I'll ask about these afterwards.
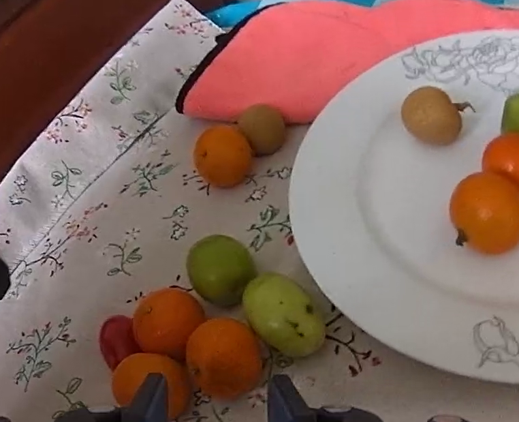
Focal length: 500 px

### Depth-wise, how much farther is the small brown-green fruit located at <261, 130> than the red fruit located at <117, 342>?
2.6 inches

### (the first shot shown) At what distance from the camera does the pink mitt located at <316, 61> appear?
11.6 inches

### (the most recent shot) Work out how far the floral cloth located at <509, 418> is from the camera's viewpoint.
5.6 inches

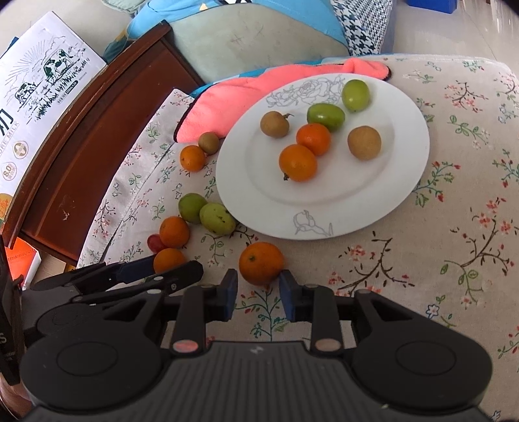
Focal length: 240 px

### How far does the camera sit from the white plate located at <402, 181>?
5.8 inches

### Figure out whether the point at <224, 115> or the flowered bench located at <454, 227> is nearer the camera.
the flowered bench located at <454, 227>

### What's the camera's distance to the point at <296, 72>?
10.5 inches

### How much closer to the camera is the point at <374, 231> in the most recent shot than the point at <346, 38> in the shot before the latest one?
5.7 inches

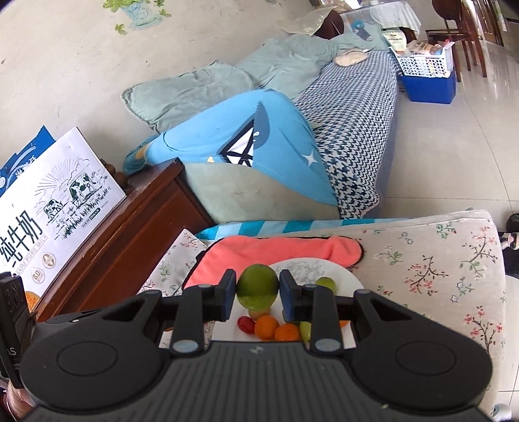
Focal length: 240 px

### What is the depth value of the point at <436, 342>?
1.9 inches

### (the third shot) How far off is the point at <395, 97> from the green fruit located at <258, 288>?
53.2 inches

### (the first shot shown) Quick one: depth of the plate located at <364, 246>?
8.1 inches

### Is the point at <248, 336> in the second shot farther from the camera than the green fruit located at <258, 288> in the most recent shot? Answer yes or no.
yes

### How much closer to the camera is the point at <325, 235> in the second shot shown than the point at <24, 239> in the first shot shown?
7.0 inches

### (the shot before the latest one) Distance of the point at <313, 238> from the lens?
6.3 inches

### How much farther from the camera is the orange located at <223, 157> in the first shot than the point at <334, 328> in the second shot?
8.1 inches

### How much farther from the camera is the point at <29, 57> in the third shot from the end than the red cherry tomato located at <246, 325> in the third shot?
2.7 inches

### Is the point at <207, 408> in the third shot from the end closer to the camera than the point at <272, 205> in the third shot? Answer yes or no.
yes

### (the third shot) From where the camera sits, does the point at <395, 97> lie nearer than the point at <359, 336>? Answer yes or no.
no

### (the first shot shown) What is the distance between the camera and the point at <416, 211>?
8.4 inches

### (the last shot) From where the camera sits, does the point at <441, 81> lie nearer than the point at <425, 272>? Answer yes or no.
no

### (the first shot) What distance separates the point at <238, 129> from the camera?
11.1 inches

